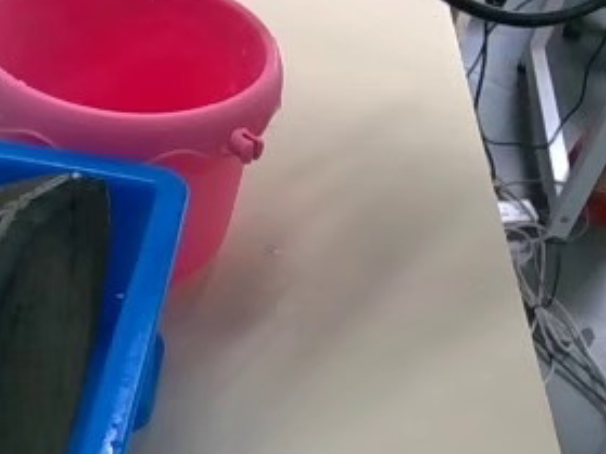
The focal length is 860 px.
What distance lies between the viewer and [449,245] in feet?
1.29

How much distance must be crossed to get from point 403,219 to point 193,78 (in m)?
0.12

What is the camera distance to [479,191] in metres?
0.43

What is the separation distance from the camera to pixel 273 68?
0.30m

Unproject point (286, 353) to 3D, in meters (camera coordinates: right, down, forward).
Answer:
(-0.006, 0.049, 0.326)

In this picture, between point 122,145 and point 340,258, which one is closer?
point 122,145

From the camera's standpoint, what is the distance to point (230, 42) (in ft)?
1.09

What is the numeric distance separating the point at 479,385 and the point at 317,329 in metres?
0.07

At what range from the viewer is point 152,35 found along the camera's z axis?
347 millimetres

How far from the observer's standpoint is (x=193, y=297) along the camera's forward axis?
339 mm

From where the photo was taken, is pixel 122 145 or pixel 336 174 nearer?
pixel 122 145

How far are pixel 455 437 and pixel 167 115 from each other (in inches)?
6.21

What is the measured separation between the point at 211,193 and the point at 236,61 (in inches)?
2.46

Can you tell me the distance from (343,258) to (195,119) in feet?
0.40

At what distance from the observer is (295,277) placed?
14.10 inches

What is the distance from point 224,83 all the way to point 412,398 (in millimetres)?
145

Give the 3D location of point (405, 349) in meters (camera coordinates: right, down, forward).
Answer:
(0.042, 0.050, 0.340)

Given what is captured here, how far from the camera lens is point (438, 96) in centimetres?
49.5

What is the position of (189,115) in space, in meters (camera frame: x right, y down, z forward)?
(-0.036, -0.036, 0.273)

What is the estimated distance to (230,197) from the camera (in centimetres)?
31.9
